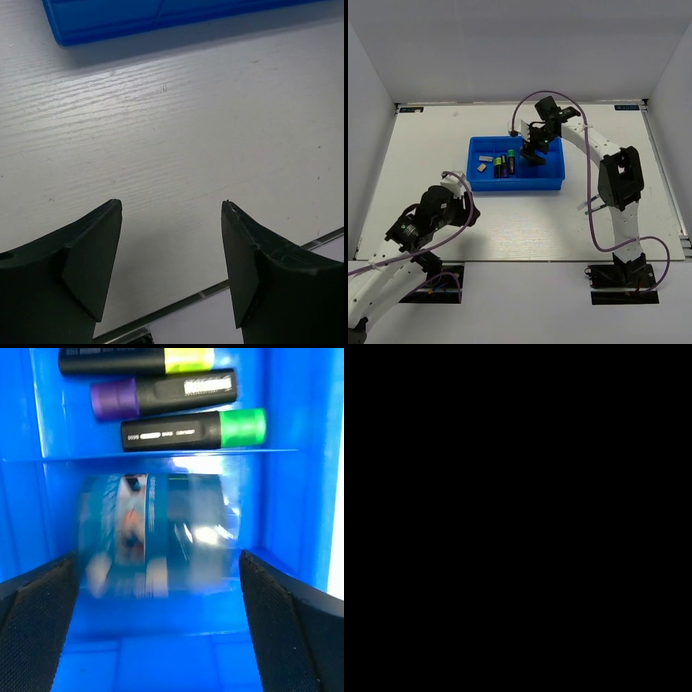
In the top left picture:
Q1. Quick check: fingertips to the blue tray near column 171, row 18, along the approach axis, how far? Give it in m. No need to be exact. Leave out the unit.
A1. 0.18

